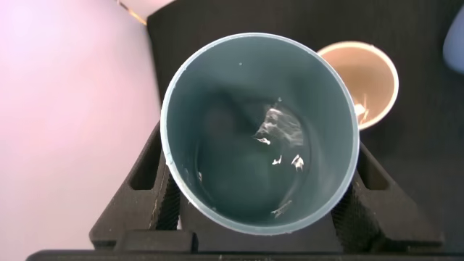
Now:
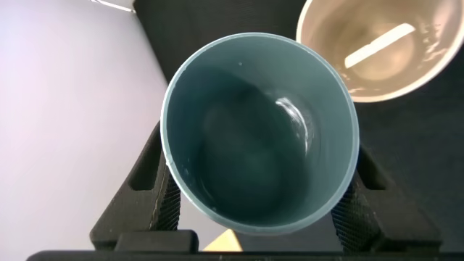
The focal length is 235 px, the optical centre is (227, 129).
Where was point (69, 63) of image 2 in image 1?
[81, 42]
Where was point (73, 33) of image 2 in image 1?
[91, 20]
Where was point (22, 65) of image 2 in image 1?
[39, 27]
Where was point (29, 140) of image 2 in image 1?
[27, 94]
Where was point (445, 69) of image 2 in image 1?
[375, 131]
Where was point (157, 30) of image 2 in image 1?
[163, 45]
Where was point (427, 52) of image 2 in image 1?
[367, 115]
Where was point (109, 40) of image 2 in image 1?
[119, 38]
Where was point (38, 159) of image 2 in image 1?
[30, 114]
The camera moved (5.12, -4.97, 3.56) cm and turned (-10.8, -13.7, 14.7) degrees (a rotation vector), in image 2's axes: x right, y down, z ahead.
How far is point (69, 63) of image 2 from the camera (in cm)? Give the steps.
In image 1: (81, 42)
Lens distortion: small
With the camera's turn undone = (81, 42) rotated by (10.8, 13.7, -14.7) degrees = (121, 35)
Parallax in x = 121 − 69 = 52 px
Pixels from centre = 121 − 227 = -106 px
Depth = (focal length × move right − pixels from centre × move ahead) / parallax = (235 × 5.12 − (-106) × 3.56) / 52 = (1203.2 − (-377.36)) / 52 = 1580.56 / 52 = 30.4 cm
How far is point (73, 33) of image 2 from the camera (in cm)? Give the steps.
In image 1: (91, 20)
Lens distortion: small
With the camera's turn undone = (91, 20) rotated by (10.8, 13.7, -14.7) degrees = (122, 10)
Parallax in x = 122 − 73 = 49 px
Pixels from centre = 122 − 227 = -105 px
Depth = (focal length × move right − pixels from centre × move ahead) / parallax = (235 × 5.12 − (-105) × 3.56) / 49 = (1203.2 − (-373.8)) / 49 = 1577 / 49 = 32.2 cm
